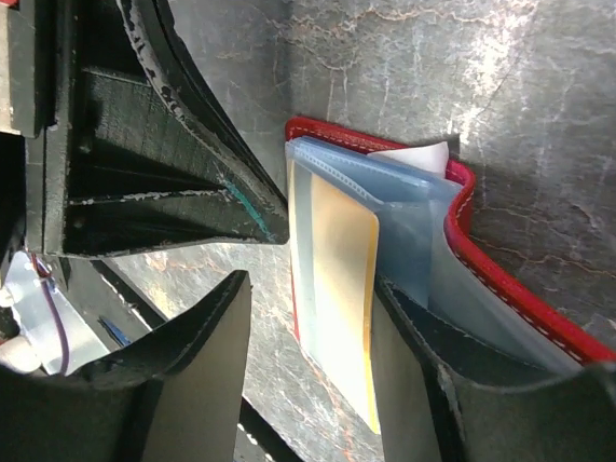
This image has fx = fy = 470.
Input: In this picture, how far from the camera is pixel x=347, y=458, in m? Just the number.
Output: 0.233
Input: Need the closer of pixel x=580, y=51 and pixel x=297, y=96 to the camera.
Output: pixel x=580, y=51
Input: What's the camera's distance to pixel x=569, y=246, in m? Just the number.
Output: 0.113
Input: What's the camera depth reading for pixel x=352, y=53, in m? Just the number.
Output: 0.133
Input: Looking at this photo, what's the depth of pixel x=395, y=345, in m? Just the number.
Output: 0.095
